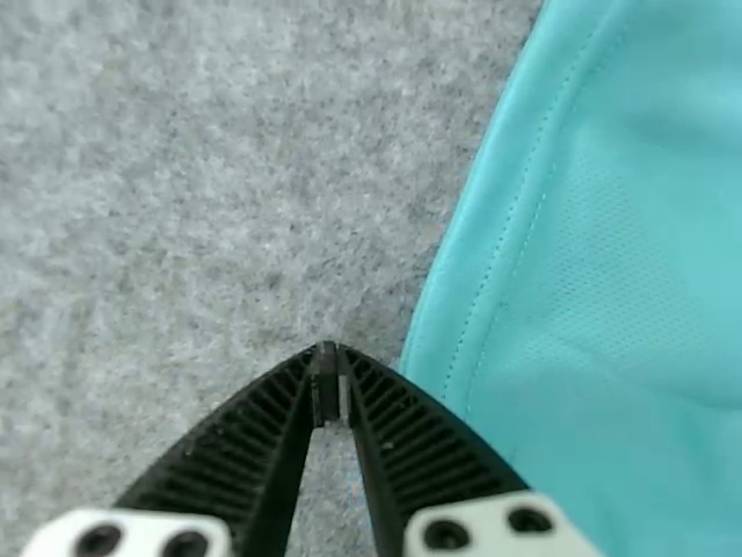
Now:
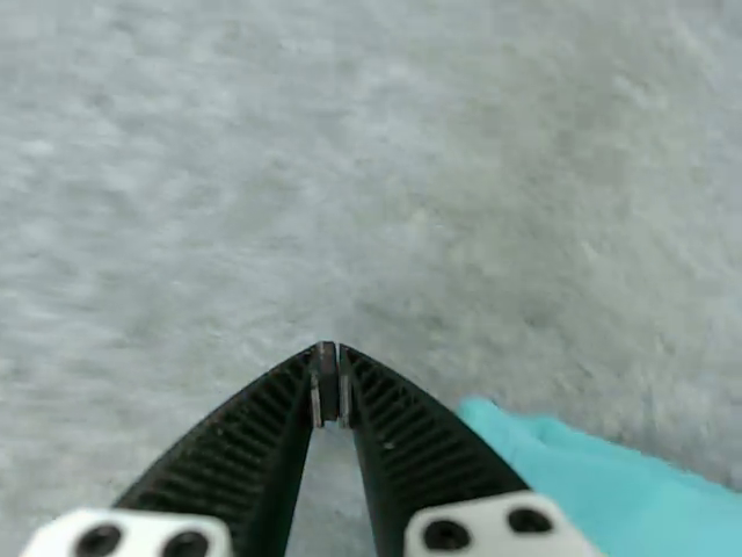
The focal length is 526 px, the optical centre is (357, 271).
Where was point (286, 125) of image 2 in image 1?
out of view
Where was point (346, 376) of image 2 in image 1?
on the gripper
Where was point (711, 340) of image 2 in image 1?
out of view
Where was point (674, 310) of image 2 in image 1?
out of view
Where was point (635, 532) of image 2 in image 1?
out of view
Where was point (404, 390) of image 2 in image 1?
on the gripper
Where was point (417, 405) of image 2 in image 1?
on the gripper
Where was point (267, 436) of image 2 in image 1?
on the gripper
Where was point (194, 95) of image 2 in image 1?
out of view
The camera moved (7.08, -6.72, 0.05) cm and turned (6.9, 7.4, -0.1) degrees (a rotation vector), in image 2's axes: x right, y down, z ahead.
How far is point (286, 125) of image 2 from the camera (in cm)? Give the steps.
Match in image 1: out of view, so can't triangulate
Depth by eye: about 14.7 cm
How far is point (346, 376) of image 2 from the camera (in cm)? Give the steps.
Match in image 1: it moves with the camera, so can't triangulate
Depth by eye: about 11.7 cm
